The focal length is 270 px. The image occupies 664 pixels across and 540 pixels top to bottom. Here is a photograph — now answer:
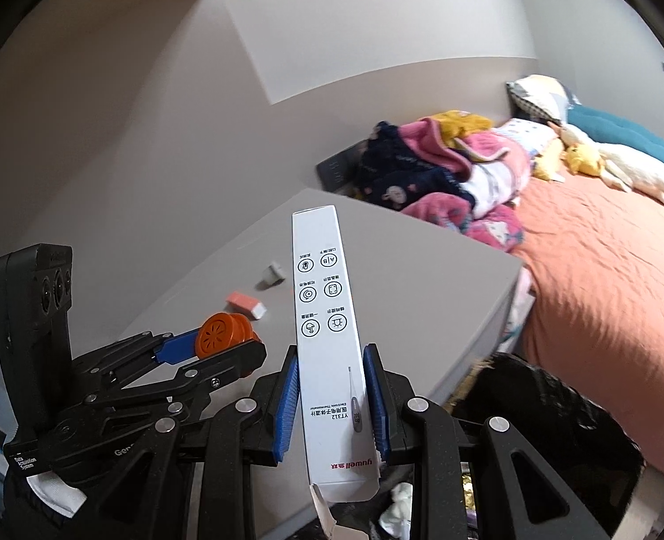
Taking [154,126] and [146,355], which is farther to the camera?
[154,126]

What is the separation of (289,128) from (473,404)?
0.63 m

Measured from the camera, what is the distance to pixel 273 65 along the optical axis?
1.458ft

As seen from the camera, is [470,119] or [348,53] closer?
[348,53]

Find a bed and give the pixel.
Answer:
[599, 272]

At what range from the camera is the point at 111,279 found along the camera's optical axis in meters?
0.42

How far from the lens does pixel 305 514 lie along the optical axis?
0.18 meters

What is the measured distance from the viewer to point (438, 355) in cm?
23.8

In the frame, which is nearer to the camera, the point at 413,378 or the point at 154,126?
the point at 413,378

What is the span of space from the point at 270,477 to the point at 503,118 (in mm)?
1723

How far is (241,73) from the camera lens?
1.370 feet

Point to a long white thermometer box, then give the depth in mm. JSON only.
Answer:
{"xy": [326, 325], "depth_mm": 111}

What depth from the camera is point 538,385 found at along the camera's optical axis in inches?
9.76

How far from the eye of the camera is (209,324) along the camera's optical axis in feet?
0.53

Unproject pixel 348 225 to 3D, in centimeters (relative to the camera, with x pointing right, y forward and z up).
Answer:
(2.8, 44.7, 7.4)

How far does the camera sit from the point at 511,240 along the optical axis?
56.4 cm

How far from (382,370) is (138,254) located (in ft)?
1.76

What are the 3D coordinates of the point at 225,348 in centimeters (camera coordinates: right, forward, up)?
(-6.3, 14.7, -4.5)

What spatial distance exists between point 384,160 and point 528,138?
0.93 meters
